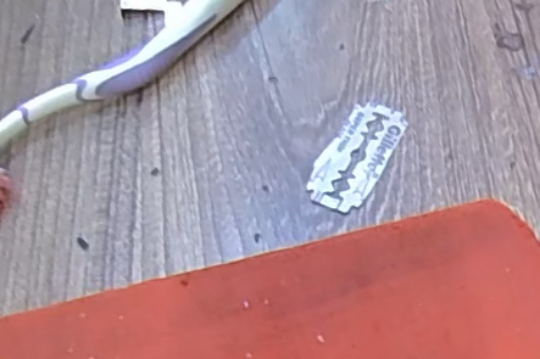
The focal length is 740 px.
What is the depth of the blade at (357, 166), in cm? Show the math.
Endpoints: (384, 105), (326, 209)
True size ≈ 3.7 cm
Size in the image = sqrt((384 - 326)^2 + (209 - 105)^2) = 119 px
Distance from the camera = focal length * true size / size in the image = 740 * 3.7 / 119 = 23.0 cm
